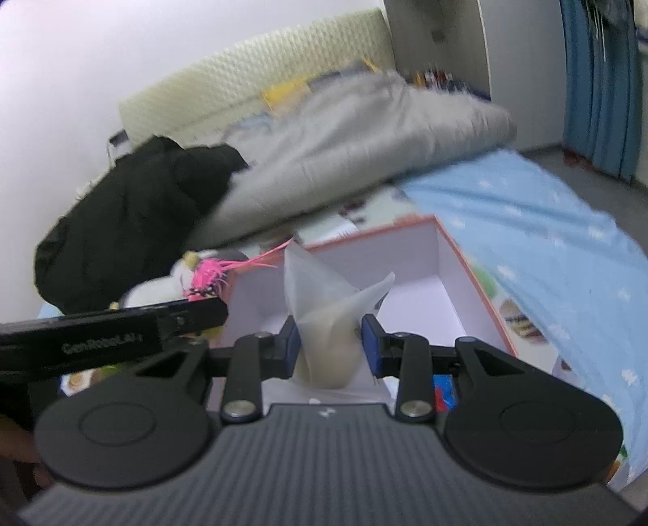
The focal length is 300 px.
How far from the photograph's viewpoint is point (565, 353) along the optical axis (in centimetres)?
28.5

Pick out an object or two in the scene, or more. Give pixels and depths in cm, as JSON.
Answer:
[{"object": "translucent white bag", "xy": [328, 320], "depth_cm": 13.8}, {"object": "light blue sheet", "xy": [547, 227], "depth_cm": 45.7}]

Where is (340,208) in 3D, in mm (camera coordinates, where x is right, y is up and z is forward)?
(27, 98, 694)

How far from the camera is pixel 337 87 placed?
3.812ft

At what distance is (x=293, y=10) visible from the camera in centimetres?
138.8

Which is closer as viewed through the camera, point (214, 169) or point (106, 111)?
point (214, 169)

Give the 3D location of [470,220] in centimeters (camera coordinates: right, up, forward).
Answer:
(27.7, 6.0, 54.1)

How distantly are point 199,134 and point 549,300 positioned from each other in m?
1.936

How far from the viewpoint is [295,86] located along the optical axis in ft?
4.467

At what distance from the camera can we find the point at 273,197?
61.6cm

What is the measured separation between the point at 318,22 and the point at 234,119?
0.797m

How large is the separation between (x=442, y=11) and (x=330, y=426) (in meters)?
2.163

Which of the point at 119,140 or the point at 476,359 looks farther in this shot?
the point at 119,140

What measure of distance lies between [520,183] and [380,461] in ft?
2.414

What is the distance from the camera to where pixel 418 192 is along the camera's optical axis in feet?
2.179

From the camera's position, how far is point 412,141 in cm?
66.1

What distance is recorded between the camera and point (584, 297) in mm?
334

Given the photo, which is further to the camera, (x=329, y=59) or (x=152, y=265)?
(x=329, y=59)
